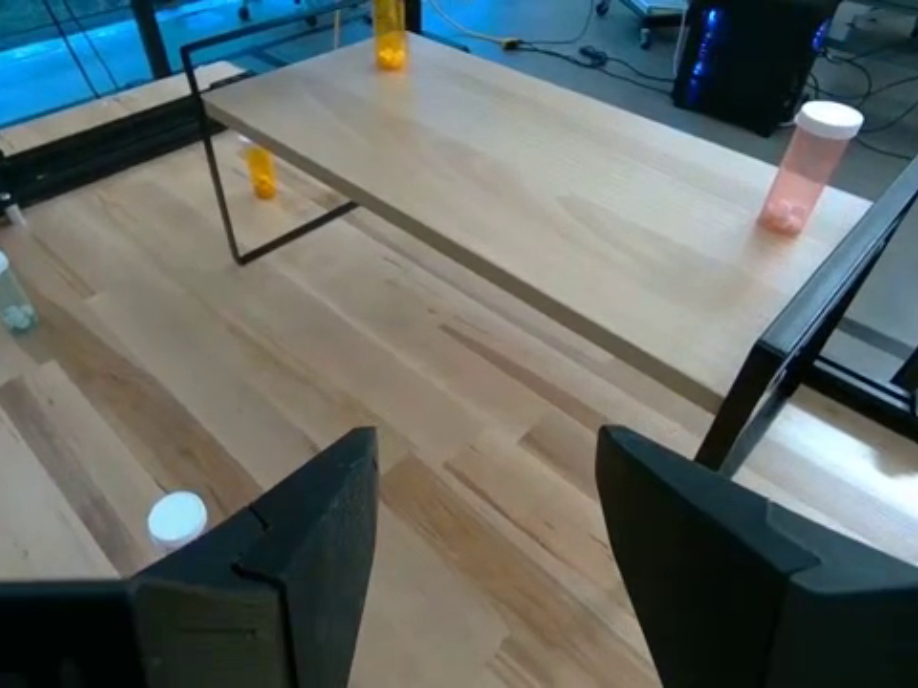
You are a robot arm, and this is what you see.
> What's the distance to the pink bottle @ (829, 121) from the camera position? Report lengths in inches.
11.2in
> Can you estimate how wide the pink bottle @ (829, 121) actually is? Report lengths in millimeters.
23mm
